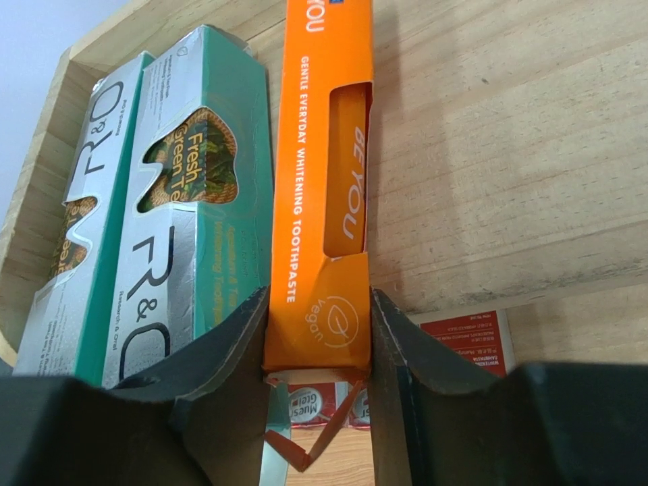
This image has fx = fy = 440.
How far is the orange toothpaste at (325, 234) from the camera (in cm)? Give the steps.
Real size ≈ 2.5 cm
Opposite edges: (273, 232), (366, 236)
Apparent size = √((366 - 273)² + (236 - 232)²) = 93 px
Distance from the camera = focal length · real size / apparent size = 440 · 2.5 / 93 = 11.8 cm
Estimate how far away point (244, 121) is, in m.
0.20
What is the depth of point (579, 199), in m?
0.13
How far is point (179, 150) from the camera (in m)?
0.19
